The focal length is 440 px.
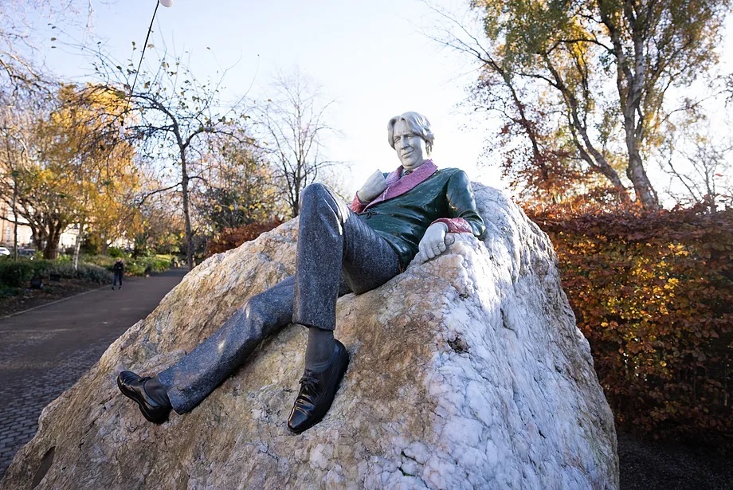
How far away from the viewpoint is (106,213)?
57.1ft

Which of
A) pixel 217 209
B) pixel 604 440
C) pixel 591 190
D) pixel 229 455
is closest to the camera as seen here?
pixel 229 455

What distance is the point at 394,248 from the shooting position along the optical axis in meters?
2.45

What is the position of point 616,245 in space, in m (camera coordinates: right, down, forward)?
(2.72, 0.00, 4.79)

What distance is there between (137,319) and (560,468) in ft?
40.0

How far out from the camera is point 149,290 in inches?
800

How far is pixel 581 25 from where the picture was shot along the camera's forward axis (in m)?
13.6

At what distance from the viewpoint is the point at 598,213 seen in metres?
4.88

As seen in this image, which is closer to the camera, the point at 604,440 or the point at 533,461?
the point at 533,461

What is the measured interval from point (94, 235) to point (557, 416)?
24.4 m

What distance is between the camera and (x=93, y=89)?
793 cm

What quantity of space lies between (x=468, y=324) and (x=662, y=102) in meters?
15.0

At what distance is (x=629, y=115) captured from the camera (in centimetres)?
1193

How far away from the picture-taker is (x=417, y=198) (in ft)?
9.37

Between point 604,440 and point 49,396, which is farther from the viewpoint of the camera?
point 49,396

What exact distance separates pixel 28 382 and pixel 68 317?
634 cm

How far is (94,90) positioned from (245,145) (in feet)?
9.11

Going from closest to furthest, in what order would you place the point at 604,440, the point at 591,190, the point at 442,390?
the point at 442,390, the point at 604,440, the point at 591,190

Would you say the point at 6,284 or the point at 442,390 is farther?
the point at 6,284

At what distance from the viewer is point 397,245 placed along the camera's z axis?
8.13ft

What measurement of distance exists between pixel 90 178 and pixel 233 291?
8.66 m

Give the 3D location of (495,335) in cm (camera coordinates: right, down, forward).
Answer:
(64, 45, 217)

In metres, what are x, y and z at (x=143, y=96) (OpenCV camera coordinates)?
(-4.04, -2.70, 7.96)
